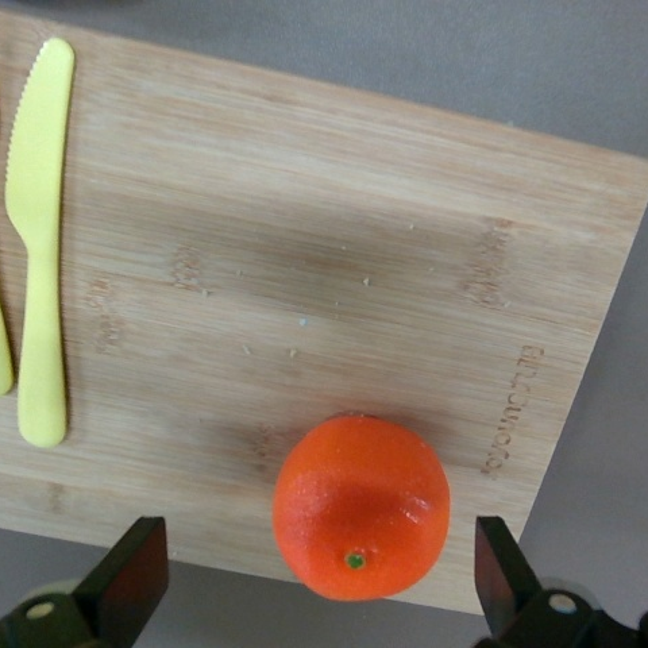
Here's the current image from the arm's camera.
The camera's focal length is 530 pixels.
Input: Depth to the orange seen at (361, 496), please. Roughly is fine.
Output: Roughly 19 cm
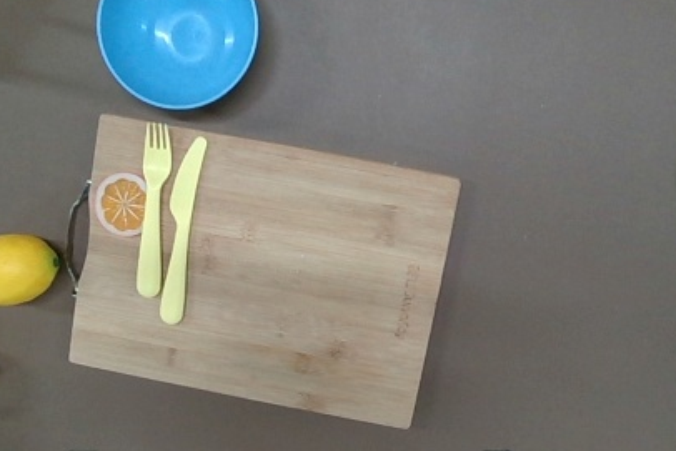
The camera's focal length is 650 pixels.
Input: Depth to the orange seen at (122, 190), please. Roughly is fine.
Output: Roughly 58 cm
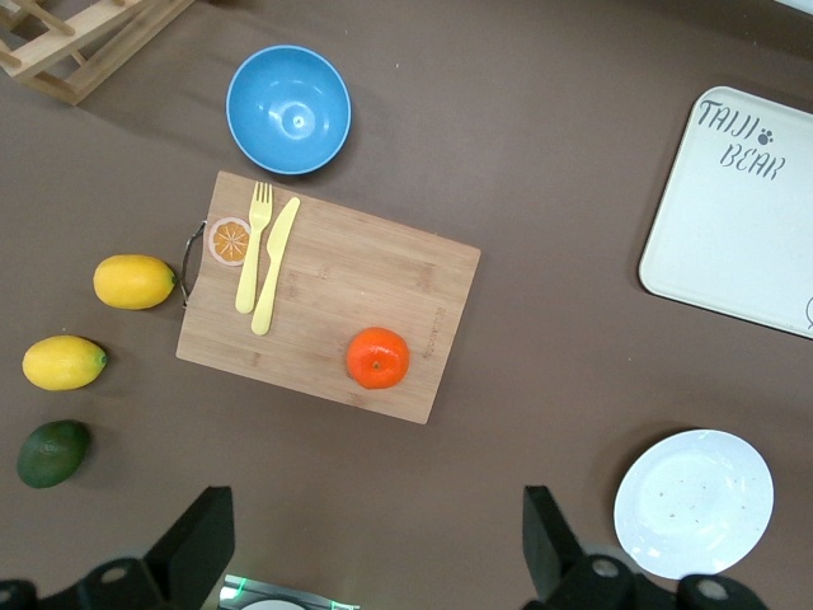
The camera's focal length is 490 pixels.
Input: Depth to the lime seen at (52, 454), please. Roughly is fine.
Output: Roughly 58 cm
